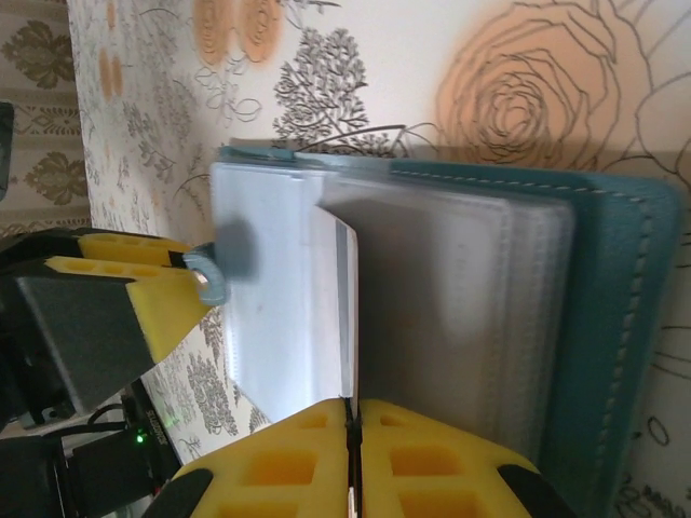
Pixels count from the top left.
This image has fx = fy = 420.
(1) How far into the scene is point (x=132, y=114), counting from the camera, in centimeters? Digits only.
Solution: 28.9
(2) Depth estimate for point (x=423, y=298), please. (in centimeters) Digits only.
Solution: 8.9
(3) Estimate the true distance between point (x=132, y=114) and point (x=245, y=185). (in centimeters) Digits only.
Solution: 19.7
(4) Can you estimate how far point (x=403, y=287) is from point (x=423, y=298), in centimeters? Digits only.
Solution: 0.6
(5) Compute the depth of point (x=403, y=287) in camera coordinates. (in centimeters) Digits only.
Solution: 9.4
(6) does point (x=459, y=276) sit further than 4 cm away from the lens
Solution: yes
(7) So how far is point (x=459, y=276) from point (x=519, y=298), in centimeters? Digits only.
Solution: 1.2
(8) quick q: point (x=245, y=185) under 30 cm from the cam?
Solution: yes
